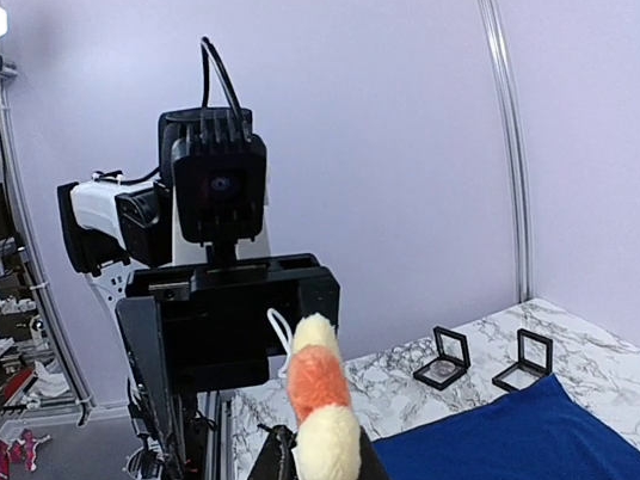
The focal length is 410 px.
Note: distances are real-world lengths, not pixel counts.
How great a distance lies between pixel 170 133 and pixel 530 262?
2.823 feet

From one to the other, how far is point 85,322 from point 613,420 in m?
0.931

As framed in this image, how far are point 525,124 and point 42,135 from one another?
0.976 meters

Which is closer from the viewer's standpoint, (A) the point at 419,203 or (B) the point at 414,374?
(B) the point at 414,374

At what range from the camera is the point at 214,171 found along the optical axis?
147 mm

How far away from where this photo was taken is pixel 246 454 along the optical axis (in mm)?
545

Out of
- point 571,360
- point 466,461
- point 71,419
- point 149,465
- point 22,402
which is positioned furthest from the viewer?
point 22,402

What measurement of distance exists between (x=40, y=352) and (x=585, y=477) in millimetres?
1358

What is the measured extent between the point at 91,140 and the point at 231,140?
661mm

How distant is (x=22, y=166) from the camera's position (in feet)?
2.078

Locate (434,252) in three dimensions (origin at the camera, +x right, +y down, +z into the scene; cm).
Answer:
(23.7, 2.6, 82.7)

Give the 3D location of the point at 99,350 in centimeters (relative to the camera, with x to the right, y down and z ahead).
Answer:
(-45.0, 22.9, 73.2)

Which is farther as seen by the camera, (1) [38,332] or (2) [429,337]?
(1) [38,332]

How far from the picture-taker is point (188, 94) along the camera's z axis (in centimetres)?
67.7

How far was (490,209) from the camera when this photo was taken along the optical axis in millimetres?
840

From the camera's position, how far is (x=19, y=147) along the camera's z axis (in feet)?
2.053

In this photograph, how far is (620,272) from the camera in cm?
59.4

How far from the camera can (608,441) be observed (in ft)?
1.310

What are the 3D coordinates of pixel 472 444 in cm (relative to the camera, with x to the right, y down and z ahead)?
(20.9, 28.1, 48.6)

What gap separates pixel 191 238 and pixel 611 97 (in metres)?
0.687

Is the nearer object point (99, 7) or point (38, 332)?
point (99, 7)

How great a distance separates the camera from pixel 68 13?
1.950 feet

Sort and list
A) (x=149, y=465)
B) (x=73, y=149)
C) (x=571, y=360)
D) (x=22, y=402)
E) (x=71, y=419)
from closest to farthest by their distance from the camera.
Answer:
(x=149, y=465) → (x=571, y=360) → (x=73, y=149) → (x=71, y=419) → (x=22, y=402)
